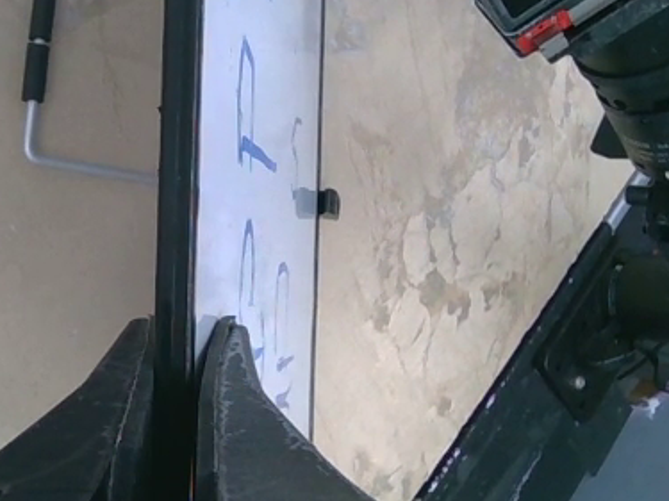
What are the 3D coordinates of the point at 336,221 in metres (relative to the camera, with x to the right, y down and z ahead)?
(-0.001, -0.017, 0.449)

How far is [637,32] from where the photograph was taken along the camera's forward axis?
29.5cm

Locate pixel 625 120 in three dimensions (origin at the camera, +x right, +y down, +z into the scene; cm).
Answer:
(12.0, -5.5, 33.7)

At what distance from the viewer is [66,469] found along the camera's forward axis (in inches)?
3.00

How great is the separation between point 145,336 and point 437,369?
396mm

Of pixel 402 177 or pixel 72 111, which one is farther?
pixel 402 177

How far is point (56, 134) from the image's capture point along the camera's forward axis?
1.123 feet

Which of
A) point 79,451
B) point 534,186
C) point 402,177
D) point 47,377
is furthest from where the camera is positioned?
point 534,186

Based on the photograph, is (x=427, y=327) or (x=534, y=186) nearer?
(x=427, y=327)

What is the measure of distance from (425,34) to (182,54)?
399 millimetres

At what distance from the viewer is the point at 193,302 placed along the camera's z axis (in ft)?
0.374

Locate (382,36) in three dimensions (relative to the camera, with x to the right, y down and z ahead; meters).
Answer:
(0.028, -0.130, 0.466)

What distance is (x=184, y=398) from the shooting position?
0.112 m

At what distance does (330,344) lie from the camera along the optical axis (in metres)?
0.451

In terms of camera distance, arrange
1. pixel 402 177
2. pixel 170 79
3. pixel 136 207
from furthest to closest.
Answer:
pixel 402 177
pixel 136 207
pixel 170 79

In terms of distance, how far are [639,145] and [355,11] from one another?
0.606 ft

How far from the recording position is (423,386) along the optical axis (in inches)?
19.62

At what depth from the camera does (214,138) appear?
12.3cm

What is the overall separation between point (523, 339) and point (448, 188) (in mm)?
128

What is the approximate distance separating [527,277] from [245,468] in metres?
0.498

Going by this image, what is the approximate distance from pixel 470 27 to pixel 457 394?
0.787ft

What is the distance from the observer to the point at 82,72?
1.143ft
